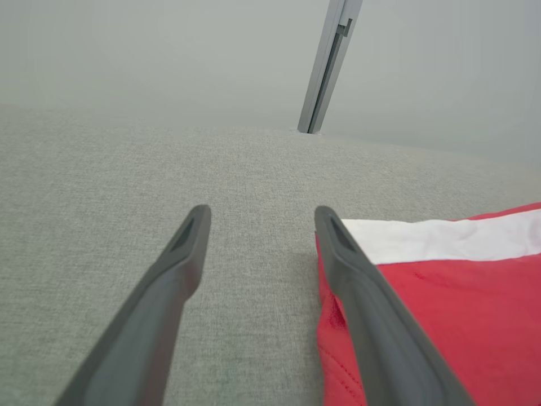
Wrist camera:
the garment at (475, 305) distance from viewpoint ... 163 millimetres
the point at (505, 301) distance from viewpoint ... 168 millimetres
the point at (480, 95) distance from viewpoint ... 677 millimetres
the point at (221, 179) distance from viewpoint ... 261 millimetres
